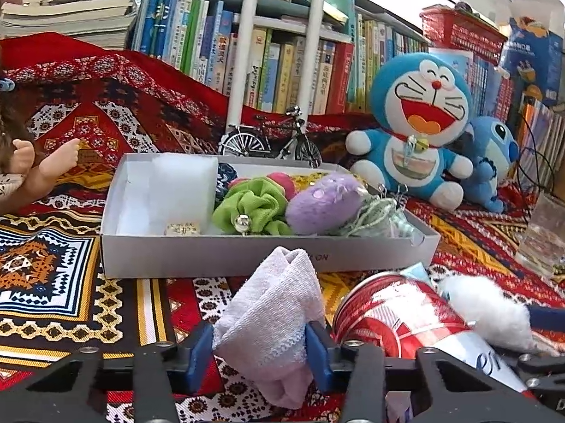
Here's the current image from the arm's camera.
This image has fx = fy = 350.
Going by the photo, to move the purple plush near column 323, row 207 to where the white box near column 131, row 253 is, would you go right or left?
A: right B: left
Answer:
B: left
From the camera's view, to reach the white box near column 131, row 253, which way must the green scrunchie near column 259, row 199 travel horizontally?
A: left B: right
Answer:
A: left
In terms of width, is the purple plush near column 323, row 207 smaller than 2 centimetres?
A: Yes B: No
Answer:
B: No
